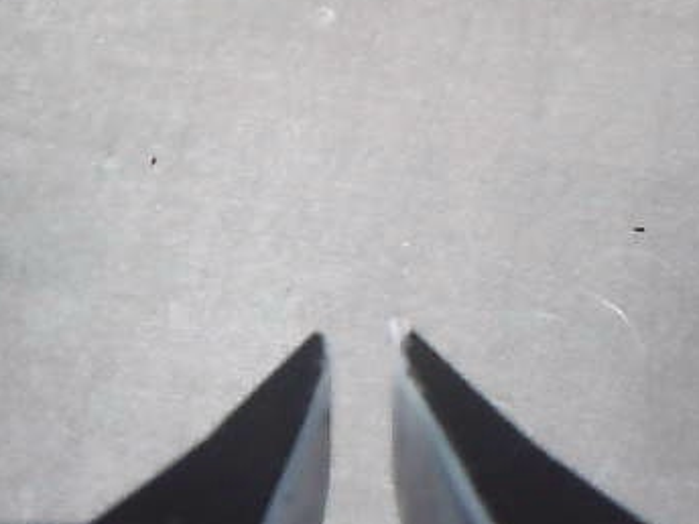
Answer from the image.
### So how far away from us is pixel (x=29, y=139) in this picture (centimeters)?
It's 48cm away.

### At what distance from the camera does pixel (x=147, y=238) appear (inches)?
About 18in.

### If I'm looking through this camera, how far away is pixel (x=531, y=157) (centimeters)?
Pixel (x=531, y=157) sits about 46cm away.

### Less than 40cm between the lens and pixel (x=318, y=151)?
no

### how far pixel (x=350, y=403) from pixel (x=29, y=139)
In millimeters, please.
Straight line: 222mm.

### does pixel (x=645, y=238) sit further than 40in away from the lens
no

